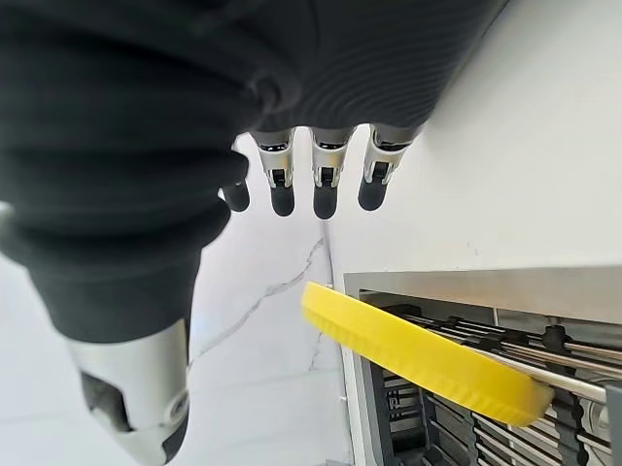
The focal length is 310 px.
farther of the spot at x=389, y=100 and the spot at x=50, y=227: the spot at x=389, y=100
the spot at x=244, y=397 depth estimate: 51 cm
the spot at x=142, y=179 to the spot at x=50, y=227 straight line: 2 cm
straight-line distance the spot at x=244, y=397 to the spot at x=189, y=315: 49 cm
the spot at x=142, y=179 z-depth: 5 cm
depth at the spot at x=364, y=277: 41 cm
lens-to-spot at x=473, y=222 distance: 20 cm
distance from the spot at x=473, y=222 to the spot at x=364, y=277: 22 cm
